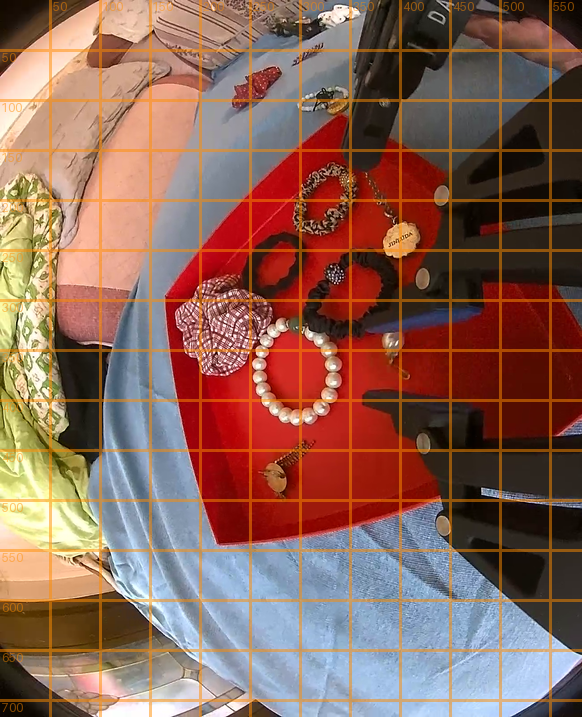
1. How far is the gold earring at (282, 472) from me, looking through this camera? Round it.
0.17 m
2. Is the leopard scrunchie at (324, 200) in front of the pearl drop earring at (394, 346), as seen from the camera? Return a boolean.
false
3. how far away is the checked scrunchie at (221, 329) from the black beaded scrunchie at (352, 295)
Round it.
0.09 m
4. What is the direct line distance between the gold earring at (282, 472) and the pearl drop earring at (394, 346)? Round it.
0.10 m
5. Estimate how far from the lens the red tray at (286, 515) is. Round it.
0.17 m
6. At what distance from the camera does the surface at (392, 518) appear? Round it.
0.13 m
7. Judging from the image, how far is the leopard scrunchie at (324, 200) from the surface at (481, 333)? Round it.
0.15 m
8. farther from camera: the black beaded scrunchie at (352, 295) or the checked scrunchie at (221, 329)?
the checked scrunchie
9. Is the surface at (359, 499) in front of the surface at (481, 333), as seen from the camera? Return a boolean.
false
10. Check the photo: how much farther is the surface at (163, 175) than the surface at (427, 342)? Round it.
0.32 m
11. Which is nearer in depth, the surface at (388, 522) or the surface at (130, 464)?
the surface at (388, 522)
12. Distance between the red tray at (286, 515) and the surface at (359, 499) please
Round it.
0.06 m
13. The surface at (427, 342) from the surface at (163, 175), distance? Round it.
0.63 m
